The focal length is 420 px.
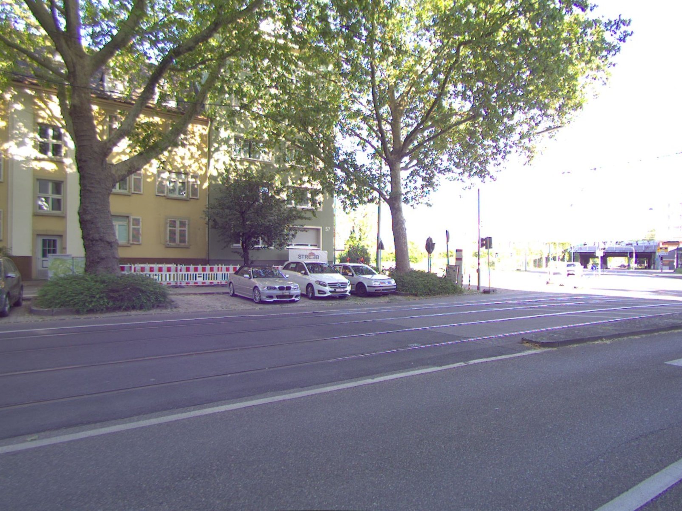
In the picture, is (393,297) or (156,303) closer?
(156,303)

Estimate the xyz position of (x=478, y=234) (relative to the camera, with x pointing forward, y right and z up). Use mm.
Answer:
(24514, 7915, 1165)

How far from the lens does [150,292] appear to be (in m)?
13.1

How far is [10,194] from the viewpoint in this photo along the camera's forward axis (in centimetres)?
2118

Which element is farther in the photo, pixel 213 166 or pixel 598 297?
pixel 213 166

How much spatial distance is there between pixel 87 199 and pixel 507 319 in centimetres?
1301

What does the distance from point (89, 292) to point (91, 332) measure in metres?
5.28

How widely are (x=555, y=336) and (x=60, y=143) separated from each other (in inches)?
1003

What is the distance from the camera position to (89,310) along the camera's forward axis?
11.9 m

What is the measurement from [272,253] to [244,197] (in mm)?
4162

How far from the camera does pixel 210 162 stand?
88.8 feet

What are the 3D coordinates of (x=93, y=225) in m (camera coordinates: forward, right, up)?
(13.28, -8.01, 0.93)

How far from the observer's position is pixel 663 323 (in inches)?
380

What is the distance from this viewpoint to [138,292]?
42.1 feet

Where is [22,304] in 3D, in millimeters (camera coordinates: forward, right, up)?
(12637, -9909, -1466)

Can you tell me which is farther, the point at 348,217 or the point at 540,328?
the point at 348,217

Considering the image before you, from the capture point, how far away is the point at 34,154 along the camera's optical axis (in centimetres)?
2175

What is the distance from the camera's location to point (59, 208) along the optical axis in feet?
74.2

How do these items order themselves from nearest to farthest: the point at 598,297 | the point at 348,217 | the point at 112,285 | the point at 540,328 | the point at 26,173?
1. the point at 540,328
2. the point at 112,285
3. the point at 598,297
4. the point at 26,173
5. the point at 348,217

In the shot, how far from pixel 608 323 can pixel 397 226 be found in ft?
45.2

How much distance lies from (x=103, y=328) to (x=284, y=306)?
575 centimetres

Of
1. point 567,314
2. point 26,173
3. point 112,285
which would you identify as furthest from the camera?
point 26,173

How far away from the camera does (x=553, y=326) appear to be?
9138mm
